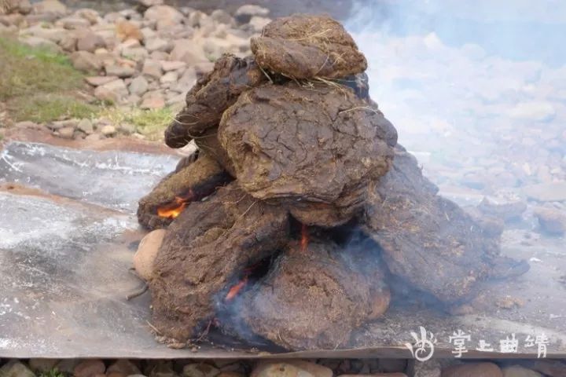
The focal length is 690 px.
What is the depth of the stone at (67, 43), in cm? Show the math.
Endpoints: (58, 43), (77, 43)
Real size: about 30.2 cm
Size in the image = 77 - 58 = 19 px
Distance = focal length * real size / size in the image = 690 * 30.2 / 19 = 1096.7 cm
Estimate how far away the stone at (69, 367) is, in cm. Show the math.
Endpoints: (57, 363), (78, 363)
Real size: about 12.5 cm
Size in the image = 78 - 57 = 21 px
Distance = focal length * real size / size in the image = 690 * 12.5 / 21 = 410.7 cm
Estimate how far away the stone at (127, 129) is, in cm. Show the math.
Endpoints: (117, 127), (135, 131)
Real size: about 21.8 cm
Size in the image = sqrt((135 - 117)^2 + (131 - 127)^2) = 18 px
Distance = focal length * real size / size in the image = 690 * 21.8 / 18 = 835.7 cm
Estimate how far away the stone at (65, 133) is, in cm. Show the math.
Endpoints: (55, 131), (74, 133)
Real size: about 21.0 cm
Size in the image = sqrt((74 - 55)^2 + (133 - 131)^2) = 19 px
Distance = focal length * real size / size in the image = 690 * 21.0 / 19 = 762.6 cm
